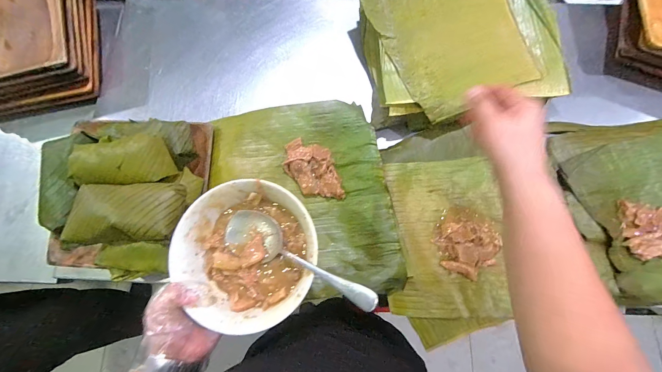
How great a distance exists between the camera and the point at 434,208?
1.581 ft

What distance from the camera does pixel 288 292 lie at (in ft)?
1.103

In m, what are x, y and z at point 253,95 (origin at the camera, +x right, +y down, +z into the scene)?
(-0.156, -0.181, 0.561)

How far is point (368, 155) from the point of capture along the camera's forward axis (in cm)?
49.1

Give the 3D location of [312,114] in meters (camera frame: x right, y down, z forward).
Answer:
(-0.034, -0.130, 0.509)

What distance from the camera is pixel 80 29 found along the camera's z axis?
55.5cm

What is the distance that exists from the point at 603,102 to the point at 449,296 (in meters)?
0.486

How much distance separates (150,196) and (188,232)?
99 mm

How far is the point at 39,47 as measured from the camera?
531 millimetres

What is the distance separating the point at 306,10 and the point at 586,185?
63.5 centimetres

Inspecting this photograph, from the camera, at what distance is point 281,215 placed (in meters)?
0.357

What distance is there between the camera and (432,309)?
435mm

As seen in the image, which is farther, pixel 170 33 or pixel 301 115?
pixel 170 33

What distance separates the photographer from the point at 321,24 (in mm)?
604

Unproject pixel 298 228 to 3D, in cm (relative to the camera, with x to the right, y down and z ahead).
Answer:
(-4.1, 5.4, 35.2)

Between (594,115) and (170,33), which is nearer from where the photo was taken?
(594,115)

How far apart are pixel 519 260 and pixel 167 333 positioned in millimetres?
378

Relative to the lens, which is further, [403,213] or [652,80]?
[652,80]

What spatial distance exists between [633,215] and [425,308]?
388 mm

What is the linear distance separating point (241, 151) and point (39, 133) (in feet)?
1.466

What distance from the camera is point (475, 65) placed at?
0.490 m
